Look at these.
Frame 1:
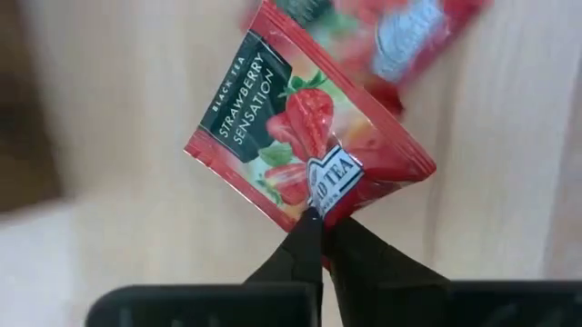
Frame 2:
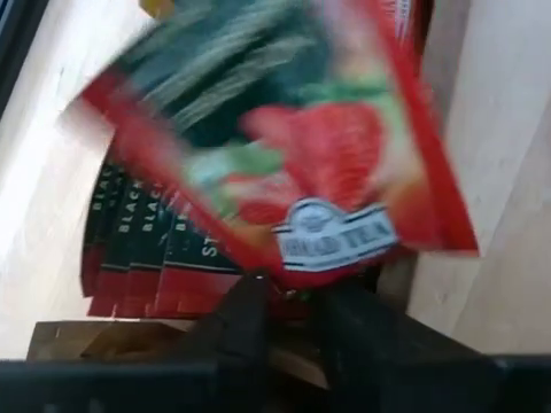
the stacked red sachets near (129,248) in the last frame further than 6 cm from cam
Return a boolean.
true
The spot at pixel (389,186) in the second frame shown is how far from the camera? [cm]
8.1 cm
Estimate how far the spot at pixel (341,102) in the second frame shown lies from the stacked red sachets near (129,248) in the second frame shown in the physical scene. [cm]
7.2 cm
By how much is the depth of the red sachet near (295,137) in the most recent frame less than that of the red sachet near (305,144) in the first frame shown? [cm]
2.2 cm
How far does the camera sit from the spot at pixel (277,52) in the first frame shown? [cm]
10.6 cm
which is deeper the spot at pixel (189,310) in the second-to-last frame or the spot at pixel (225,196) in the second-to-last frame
the spot at pixel (225,196) in the second-to-last frame
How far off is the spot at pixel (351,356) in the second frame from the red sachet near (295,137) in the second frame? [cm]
4.6 cm
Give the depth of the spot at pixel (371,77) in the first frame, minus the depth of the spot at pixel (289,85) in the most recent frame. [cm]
3.2 cm
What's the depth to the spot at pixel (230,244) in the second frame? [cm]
9.4 cm
